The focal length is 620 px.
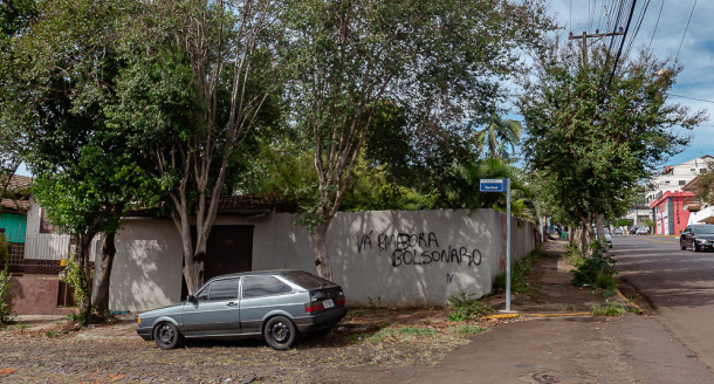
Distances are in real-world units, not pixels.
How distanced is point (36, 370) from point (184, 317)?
2686 millimetres

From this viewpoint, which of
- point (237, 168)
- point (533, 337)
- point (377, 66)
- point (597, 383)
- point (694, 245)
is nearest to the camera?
point (597, 383)

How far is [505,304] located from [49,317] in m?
12.2

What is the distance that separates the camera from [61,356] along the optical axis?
35.9 ft

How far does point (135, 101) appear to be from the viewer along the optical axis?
470 inches

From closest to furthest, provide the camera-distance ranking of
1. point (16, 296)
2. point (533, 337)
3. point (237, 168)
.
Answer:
point (533, 337) < point (237, 168) < point (16, 296)

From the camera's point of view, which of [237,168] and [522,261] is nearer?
[237,168]

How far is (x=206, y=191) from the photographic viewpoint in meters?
14.4

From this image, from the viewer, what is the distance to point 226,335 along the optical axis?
1097 centimetres

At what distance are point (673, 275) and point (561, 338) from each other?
39.4 ft

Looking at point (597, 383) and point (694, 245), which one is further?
point (694, 245)

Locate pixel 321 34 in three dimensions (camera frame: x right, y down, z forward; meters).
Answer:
(-0.69, -2.97, 11.66)

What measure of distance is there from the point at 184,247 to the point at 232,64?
426cm

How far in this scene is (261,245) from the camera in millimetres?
16657

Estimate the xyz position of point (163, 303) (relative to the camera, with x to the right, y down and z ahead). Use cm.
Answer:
(-538, 309, 1677)

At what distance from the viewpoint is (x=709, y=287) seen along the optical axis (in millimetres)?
16261

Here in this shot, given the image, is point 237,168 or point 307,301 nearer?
point 307,301

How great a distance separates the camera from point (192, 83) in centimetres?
1262

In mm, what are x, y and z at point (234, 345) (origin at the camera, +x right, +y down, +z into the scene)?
(-2311, 2890, 11413)

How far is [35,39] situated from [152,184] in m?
3.69

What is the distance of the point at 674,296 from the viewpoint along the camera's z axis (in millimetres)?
14876

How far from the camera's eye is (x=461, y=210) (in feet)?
49.1

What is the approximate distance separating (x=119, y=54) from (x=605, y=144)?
11.4m
